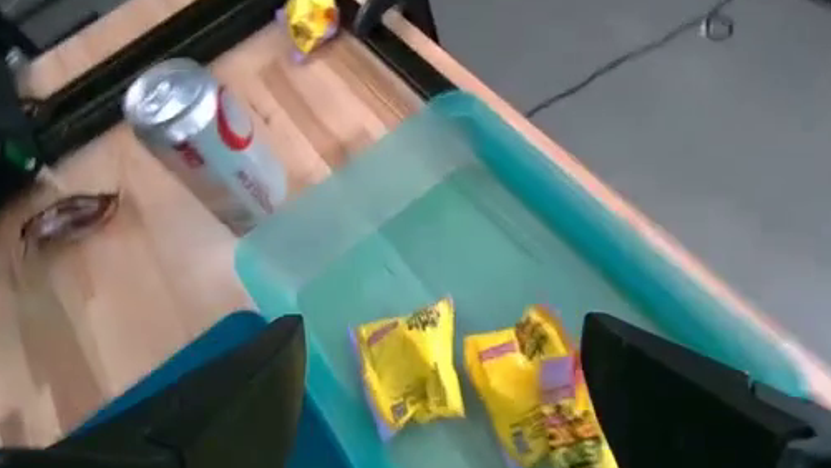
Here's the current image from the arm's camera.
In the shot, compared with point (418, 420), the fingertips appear higher.
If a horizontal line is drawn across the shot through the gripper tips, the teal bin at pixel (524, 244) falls above it.
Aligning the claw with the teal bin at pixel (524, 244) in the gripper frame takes 72 millimeters to the right and 71 millimeters down.
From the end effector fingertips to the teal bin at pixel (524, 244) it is 262 millimeters.
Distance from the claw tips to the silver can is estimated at 276 millimeters.
